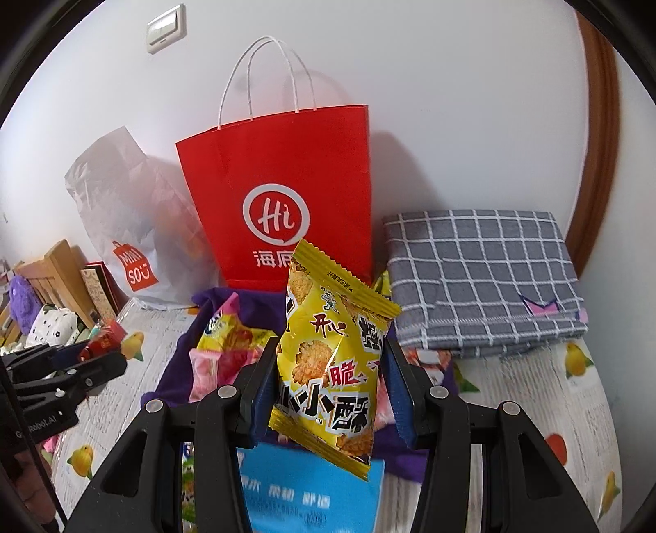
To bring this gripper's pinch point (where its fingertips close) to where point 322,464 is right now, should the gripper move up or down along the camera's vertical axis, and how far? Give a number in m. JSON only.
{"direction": "down", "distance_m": 0.114}

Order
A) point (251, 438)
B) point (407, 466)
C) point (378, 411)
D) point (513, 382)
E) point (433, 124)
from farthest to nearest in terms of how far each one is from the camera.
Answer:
point (433, 124)
point (513, 382)
point (378, 411)
point (407, 466)
point (251, 438)

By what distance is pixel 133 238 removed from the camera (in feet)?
0.910

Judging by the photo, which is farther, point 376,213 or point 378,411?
point 376,213

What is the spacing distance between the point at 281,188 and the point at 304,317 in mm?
211

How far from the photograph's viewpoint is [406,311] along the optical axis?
290mm

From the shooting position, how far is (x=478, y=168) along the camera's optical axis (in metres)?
0.341

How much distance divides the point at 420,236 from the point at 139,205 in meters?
0.415

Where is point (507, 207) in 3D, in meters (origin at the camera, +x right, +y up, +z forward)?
(0.320, 0.132, 0.369)

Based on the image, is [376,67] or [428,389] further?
[376,67]

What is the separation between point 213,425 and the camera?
5.8 cm

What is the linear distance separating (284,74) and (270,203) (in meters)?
0.218

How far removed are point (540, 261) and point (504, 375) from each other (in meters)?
0.206

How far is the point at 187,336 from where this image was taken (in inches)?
12.06

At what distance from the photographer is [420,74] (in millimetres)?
262

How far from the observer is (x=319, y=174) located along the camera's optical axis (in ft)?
0.827

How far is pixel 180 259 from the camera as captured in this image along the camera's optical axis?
1.099 feet

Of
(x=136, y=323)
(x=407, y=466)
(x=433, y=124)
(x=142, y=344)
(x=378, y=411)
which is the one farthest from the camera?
(x=136, y=323)

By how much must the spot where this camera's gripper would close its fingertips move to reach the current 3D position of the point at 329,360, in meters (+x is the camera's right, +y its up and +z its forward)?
(-0.003, 0.007, -0.040)

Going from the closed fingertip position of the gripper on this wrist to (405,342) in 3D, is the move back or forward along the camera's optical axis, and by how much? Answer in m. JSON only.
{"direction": "forward", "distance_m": 0.144}

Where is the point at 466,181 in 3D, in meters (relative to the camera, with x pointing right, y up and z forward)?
(0.223, 0.164, 0.358)

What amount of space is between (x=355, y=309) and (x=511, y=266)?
1.155ft

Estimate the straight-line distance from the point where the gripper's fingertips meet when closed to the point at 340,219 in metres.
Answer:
0.189

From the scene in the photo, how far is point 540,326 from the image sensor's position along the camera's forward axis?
252mm

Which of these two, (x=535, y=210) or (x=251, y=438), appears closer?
(x=251, y=438)

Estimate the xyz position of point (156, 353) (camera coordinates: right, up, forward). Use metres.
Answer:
(-0.286, -0.119, 0.322)

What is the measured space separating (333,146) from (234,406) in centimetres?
24.1
